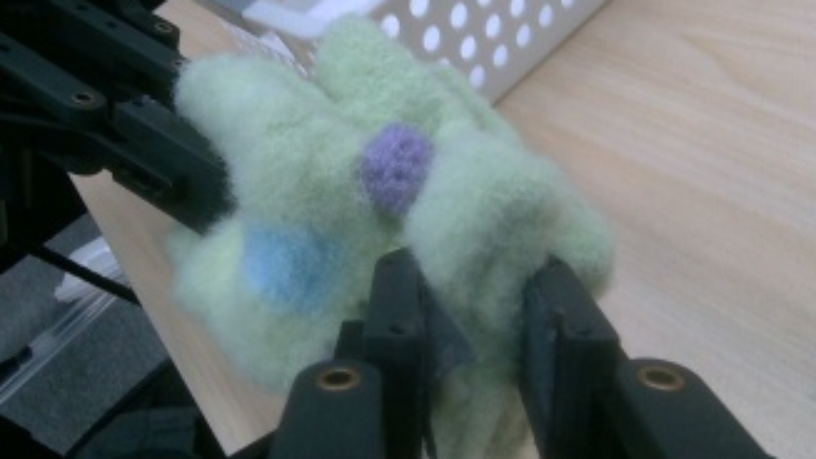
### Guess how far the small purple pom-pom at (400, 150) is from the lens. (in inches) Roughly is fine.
4 inches

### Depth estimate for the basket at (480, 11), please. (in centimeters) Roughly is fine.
22 centimeters

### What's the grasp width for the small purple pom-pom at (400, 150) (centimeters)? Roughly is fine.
1 centimeter

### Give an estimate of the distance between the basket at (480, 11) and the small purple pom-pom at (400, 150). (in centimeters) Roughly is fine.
15 centimeters

